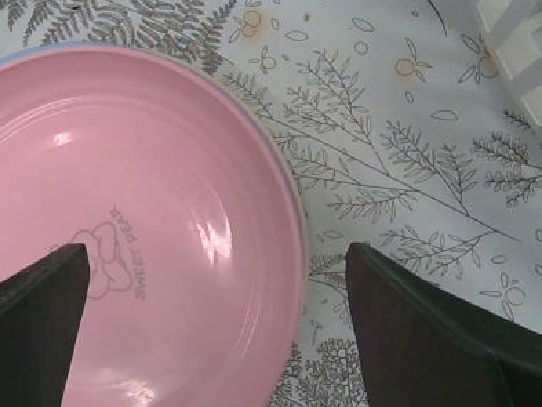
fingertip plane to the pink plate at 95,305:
3.9 centimeters.
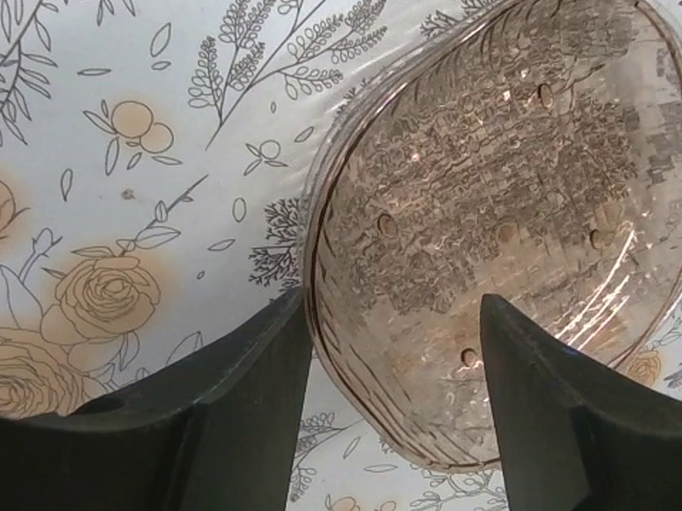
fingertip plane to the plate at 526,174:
5.7 centimeters.
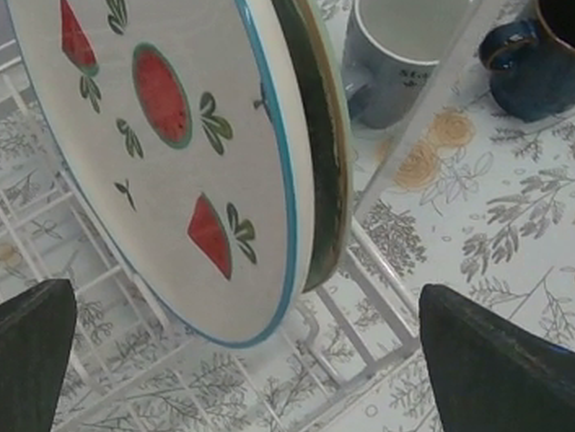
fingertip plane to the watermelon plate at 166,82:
9.5 centimeters.
